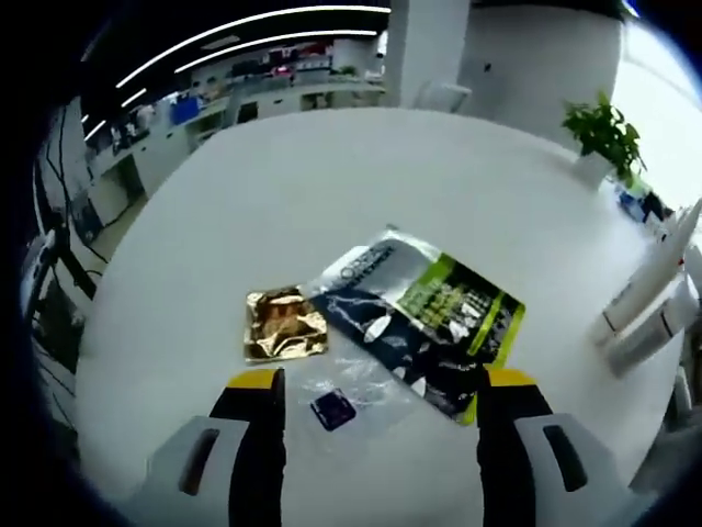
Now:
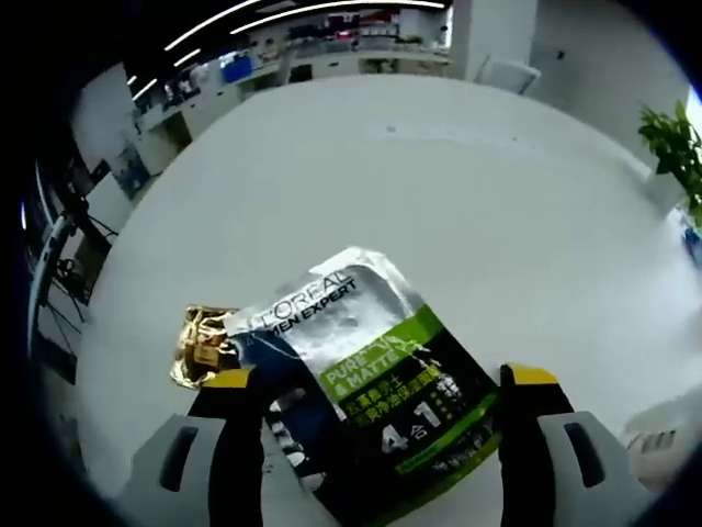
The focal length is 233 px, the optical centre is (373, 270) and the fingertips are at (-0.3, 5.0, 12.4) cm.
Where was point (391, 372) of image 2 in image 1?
[440, 289]
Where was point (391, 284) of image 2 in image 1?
[415, 246]
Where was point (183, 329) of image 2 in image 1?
[246, 314]
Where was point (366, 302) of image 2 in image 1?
[405, 258]
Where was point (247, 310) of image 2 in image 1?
[310, 283]
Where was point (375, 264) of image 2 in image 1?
[399, 236]
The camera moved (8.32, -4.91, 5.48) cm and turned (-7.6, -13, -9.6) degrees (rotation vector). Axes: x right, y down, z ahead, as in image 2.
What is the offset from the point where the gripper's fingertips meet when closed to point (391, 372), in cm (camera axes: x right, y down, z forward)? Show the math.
Match in image 1: (440, 289)
Lens distortion: small
Without the rotation = (440, 289) rotated by (7.6, 13, 9.6) degrees = (500, 275)
Parallax in x = 500 − 391 = 109 px
Pixels from centre = 500 − 373 = 127 px
Depth = (focal length × move right − pixels from centre × move ahead) ÷ parallax = (233 × 8.32 − 127 × 5.48) ÷ 109 = (1938.56 − 695.96) ÷ 109 = 1242.6 ÷ 109 = 11.4 cm
Right of the camera ≈ 0.9 cm
Down from the camera ≈ 5.4 cm
From the fingertips = (right, down, depth) − fingertips = (0.9, 5.4, 11.4) − (-0.3, 5.0, 12.4) = (1.2, 0.4, -1.0) cm
Between the fingers? yes
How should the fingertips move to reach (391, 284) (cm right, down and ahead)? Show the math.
Match in image 1: (415, 246)
Lens distortion: small
Without the rotation = (415, 246) rotated by (7.6, 13, 9.6) degrees = (481, 224)
Parallax in x = 481 − 391 = 90 px
Pixels from centre = 481 − 373 = 108 px
Depth = (focal length × move right − pixels from centre × move ahead) ÷ parallax = (233 × 8.32 − 108 × 5.48) ÷ 90 = (1938.56 − 591.84) ÷ 90 = 1346.72 ÷ 90 = 15.0 cm
Right of the camera = (x − centre x) × depth ÷ focal length = (391 − 373) × 15.0 ÷ 233 = 1.2 cm
Down from the camera = (y − centre y) × depth ÷ focal length = (284 − 270) × 15.0 ÷ 233 = 0.9 cm
From the fingertips = (right, down, depth) − fingertips = (1.2, 0.9, 15.0) − (-0.3, 5.0, 12.4) = (1.5, -4.1, 2.6) cm
Between the fingers? no
